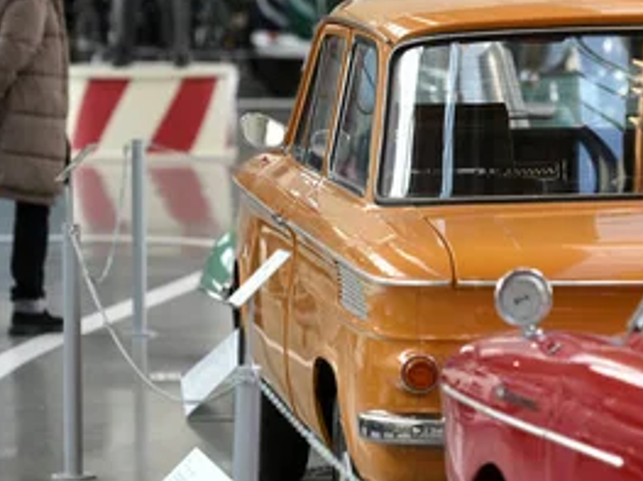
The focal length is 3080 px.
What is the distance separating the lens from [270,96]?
1037 inches

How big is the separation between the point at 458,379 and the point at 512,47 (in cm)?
191

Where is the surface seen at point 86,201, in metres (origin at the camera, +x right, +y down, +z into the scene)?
(-1.39, -0.23, 18.27)

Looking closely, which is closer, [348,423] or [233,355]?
[348,423]

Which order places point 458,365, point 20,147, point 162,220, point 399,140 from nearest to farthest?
point 458,365 → point 399,140 → point 20,147 → point 162,220

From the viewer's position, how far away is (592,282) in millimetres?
7345

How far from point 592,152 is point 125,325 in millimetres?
5327

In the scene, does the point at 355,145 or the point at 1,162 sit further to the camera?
the point at 1,162

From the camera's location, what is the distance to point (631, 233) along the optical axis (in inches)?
301

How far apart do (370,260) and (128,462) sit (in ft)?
9.60

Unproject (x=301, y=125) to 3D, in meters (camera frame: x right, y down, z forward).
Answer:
(-0.06, -0.35, 9.37)

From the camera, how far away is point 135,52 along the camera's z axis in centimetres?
2284

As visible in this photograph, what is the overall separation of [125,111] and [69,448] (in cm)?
1107

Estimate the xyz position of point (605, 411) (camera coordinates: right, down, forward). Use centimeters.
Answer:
(54, 33, 584)

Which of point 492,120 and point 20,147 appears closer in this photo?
point 492,120

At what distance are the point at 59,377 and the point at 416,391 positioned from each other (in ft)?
15.5

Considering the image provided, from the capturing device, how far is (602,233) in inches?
301

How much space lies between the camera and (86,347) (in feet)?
42.1

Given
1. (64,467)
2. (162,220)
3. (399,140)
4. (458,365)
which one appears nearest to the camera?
(458,365)

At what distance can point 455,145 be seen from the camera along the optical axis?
8.11 metres

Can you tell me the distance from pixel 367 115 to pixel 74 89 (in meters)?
12.8

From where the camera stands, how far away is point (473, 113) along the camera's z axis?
817cm

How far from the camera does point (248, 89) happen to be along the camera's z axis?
89.5 ft
